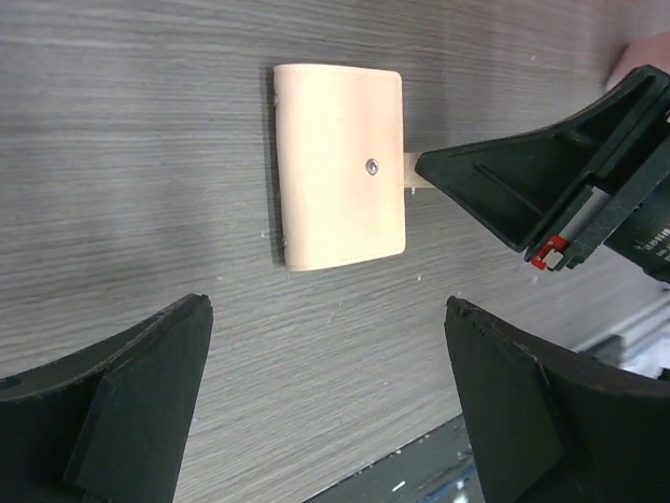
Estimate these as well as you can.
**the depth at the spot at [503, 443]? Measure in inches. No need to be exact. Just the number.**
4

**Which of the spot at [63, 196] and the spot at [409, 486] is the camera farther from?**
spot at [409, 486]

**Work out whether the spot at [344, 254] or the spot at [137, 182] is the more distant one.**
spot at [344, 254]

